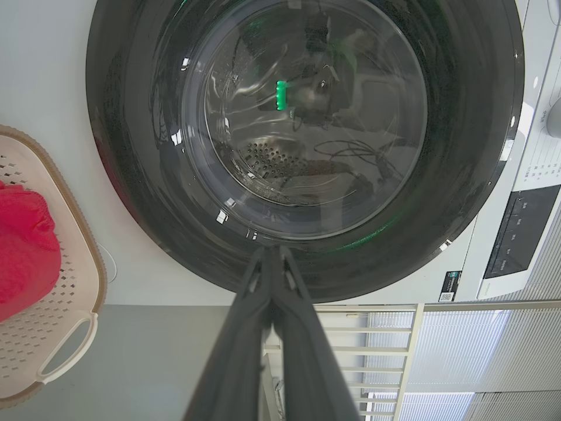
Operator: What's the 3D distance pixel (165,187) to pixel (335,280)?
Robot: 9.7 inches.
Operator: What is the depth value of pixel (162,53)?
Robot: 11.0 inches.
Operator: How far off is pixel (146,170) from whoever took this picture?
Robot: 13.0 inches.
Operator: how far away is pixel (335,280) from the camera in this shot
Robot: 14.9 inches.
